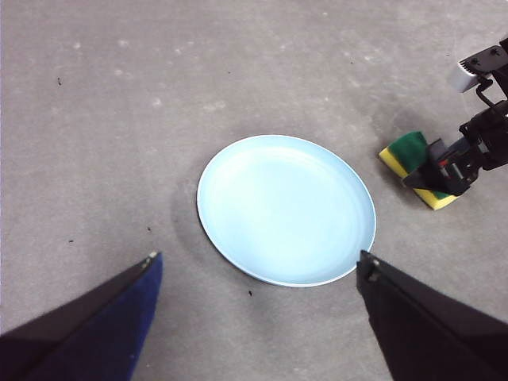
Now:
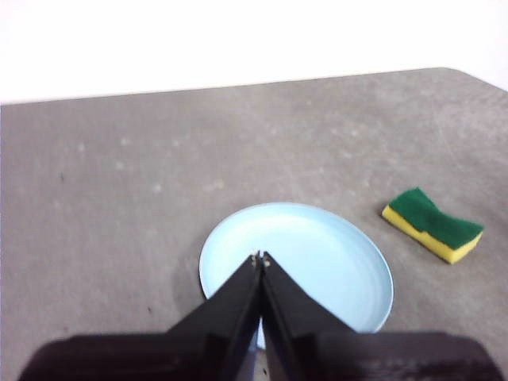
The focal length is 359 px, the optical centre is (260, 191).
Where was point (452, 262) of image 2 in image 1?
[436, 209]
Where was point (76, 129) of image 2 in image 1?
[70, 22]
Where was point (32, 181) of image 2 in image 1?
[27, 81]
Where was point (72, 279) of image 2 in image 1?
[75, 192]
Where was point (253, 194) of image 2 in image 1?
[255, 119]
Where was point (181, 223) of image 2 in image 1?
[181, 144]
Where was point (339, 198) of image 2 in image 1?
[340, 132]
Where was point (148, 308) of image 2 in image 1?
[148, 228]
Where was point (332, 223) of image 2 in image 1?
[330, 161]
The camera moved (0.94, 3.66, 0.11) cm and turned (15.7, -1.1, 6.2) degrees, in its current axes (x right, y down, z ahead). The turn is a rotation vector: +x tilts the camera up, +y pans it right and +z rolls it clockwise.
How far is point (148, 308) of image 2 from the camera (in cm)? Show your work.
In image 1: (148, 228)
Lens distortion: small
Corrected for the turn = (148, 228) rotated by (-15.7, 1.1, -6.2) degrees = (158, 345)
Disparity in y = 345 − 308 = 37 px
Pixels from centre = 345 − 191 = 154 px
Depth = (focal length × move down − pixels from centre × move ahead) / disparity = (359 × 3.66 − 154 × 0.11) / 37 = (1313.94 − 16.94) / 37 = 1297 / 37 = 35.1 cm
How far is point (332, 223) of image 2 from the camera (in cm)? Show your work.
In image 1: (330, 161)
Lens distortion: small
Corrected for the turn = (330, 161) rotated by (-15.7, 1.1, -6.2) degrees = (340, 252)
Disparity in y = 252 − 223 = 29 px
Pixels from centre = 252 − 191 = 61 px
Depth = (focal length × move down − pixels from centre × move ahead) / disparity = (359 × 3.66 − 61 × 0.11) / 29 = (1313.94 − 6.71) / 29 = 1307.23 / 29 = 45.1 cm
